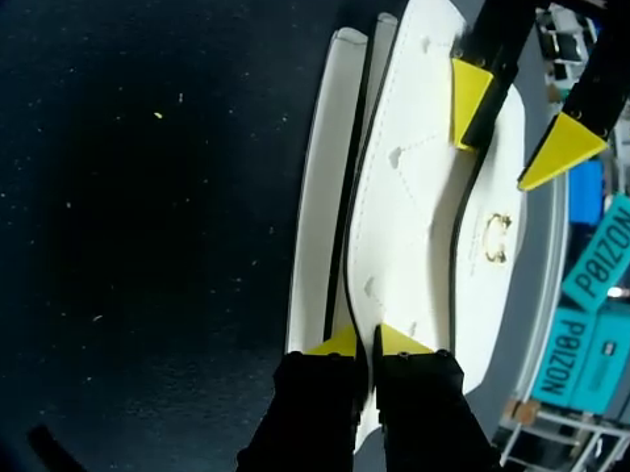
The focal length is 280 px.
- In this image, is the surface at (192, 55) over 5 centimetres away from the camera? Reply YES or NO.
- YES
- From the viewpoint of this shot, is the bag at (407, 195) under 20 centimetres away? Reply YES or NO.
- YES
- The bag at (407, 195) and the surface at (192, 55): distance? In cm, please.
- 10.3 centimetres
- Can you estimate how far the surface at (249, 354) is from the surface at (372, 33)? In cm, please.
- 17.6 centimetres
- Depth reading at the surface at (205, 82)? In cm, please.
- 9.0 centimetres
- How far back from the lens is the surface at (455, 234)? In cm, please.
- 11.9 centimetres
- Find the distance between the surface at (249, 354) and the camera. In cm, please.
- 11.2 centimetres
